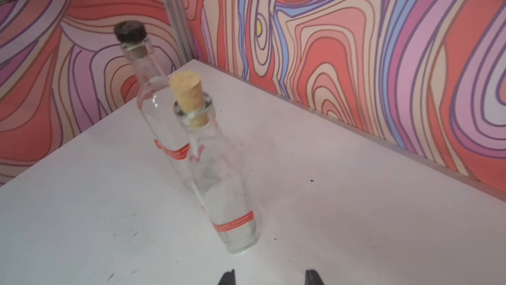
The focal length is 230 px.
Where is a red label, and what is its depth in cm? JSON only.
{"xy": [248, 217], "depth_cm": 29.5}
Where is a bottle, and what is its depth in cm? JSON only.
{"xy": [214, 157], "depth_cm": 21.4}
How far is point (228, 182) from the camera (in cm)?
23.6
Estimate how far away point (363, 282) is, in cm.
33.7
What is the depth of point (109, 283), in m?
0.345
